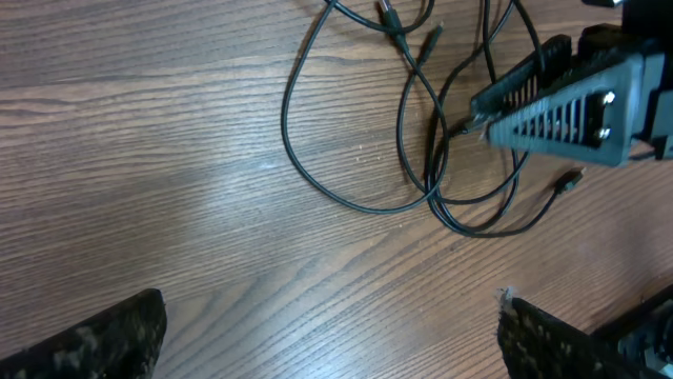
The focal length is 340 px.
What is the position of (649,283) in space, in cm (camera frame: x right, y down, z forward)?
(41.9, 12.6, 45.5)

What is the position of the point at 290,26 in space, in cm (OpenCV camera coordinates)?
(-3.7, -12.9, 26.9)

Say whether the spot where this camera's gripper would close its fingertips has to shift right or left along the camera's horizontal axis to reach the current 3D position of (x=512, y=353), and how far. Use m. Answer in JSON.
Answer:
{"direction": "right", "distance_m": 0.047}

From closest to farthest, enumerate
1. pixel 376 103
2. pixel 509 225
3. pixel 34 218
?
pixel 34 218 < pixel 376 103 < pixel 509 225

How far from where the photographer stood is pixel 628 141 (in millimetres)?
197

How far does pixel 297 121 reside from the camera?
273mm

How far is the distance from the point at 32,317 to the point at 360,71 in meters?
0.291

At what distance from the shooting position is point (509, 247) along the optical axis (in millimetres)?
361

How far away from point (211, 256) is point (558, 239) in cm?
37.2

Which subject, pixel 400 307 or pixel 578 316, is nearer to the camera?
pixel 400 307

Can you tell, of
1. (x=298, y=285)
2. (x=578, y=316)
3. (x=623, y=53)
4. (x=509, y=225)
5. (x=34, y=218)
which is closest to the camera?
(x=623, y=53)

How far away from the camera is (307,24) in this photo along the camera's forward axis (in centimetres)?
27.4

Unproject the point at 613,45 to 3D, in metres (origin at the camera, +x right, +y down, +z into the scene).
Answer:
(0.167, -0.087, 0.204)

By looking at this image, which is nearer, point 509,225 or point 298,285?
point 298,285

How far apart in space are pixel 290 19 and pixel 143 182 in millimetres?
166

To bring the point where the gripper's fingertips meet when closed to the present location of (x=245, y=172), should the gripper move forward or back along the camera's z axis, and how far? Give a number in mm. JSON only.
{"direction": "forward", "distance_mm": 165}

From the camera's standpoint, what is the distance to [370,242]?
301 mm

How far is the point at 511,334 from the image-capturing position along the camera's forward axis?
0.090 m

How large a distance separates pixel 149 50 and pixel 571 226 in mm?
455

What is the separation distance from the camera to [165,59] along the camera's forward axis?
23.8 centimetres

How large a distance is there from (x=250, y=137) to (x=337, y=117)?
2.88 inches

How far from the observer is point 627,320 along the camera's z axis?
0.428 m

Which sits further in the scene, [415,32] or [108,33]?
[415,32]

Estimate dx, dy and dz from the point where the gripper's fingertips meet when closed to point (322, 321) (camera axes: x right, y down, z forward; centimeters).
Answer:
(-1.2, 7.7, 19.2)

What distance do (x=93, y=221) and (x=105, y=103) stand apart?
0.079m

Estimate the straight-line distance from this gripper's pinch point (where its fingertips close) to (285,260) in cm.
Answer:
18.5

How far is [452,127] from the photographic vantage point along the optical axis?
32.9cm
